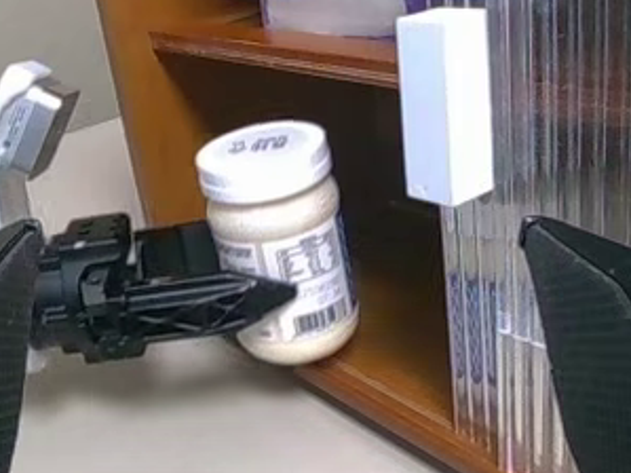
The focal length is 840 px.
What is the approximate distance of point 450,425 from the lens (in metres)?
0.336

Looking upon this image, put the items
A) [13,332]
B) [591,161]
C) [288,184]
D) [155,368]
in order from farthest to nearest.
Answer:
[155,368] → [288,184] → [591,161] → [13,332]

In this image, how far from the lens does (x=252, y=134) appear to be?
14.39 inches

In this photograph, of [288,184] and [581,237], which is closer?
[581,237]

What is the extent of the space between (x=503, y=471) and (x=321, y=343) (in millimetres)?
91

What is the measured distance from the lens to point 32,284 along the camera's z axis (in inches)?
4.07

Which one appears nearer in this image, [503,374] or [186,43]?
[503,374]

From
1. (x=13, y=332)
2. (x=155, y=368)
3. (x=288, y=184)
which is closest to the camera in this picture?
(x=13, y=332)

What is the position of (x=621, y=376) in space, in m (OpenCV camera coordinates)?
(0.030, 0.014, 0.088)

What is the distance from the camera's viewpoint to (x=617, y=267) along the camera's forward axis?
95 millimetres

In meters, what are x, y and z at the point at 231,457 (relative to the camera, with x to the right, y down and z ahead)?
(-0.037, 0.095, 0.361)

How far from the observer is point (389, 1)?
0.317 metres

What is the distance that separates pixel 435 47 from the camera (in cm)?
24.1

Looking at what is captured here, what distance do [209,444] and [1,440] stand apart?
0.292 m

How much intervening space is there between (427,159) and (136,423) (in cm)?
20.7

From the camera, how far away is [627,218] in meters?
0.240

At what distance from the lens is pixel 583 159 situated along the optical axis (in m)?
0.242

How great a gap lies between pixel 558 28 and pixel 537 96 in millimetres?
21

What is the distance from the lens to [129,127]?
41.7cm

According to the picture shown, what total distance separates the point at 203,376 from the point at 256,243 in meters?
0.105

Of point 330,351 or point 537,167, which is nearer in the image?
point 537,167

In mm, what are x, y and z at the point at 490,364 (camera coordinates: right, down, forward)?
(61, 45, 305)

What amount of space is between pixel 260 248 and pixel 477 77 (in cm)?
12.4
